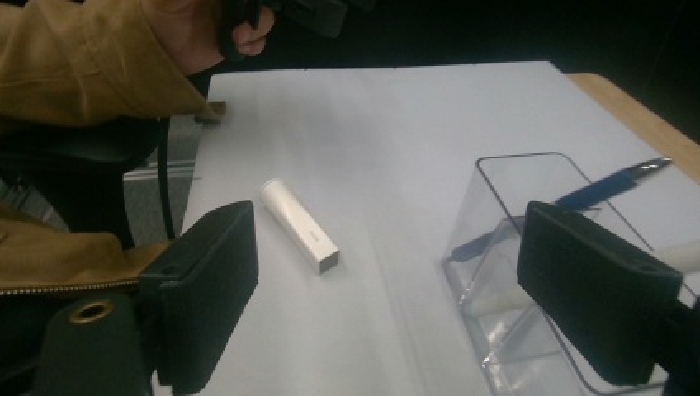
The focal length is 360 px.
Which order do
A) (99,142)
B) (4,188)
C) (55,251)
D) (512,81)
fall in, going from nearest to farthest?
1. (55,251)
2. (99,142)
3. (512,81)
4. (4,188)

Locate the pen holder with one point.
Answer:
(510, 240)

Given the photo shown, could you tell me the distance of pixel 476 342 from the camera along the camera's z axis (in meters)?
0.236

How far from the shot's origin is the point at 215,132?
1.288 feet

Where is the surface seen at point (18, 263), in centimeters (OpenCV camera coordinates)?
(-23.0, 4.5, 24.8)

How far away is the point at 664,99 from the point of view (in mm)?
1272

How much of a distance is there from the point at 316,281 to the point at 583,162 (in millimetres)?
318

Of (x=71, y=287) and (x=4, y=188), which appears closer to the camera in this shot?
(x=71, y=287)

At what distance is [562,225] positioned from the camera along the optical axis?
0.269ft

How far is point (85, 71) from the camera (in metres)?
0.327

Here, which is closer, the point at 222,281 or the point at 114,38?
the point at 222,281

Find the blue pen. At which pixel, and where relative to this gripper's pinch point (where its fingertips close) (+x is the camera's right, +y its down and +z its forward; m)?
[595,192], offset (0.123, -0.010, 0.079)

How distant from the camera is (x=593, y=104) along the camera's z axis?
47.5cm

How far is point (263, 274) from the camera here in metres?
0.269

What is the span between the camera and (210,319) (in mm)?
69

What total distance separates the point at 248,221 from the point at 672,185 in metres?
0.448

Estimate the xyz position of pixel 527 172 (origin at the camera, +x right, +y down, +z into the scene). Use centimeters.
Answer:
(11.1, -1.6, 22.4)

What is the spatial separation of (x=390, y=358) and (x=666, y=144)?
46.7cm

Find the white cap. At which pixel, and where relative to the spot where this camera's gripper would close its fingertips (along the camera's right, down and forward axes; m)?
[299,225], offset (-0.048, 0.015, 0.164)

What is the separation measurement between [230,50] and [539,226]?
1.005ft
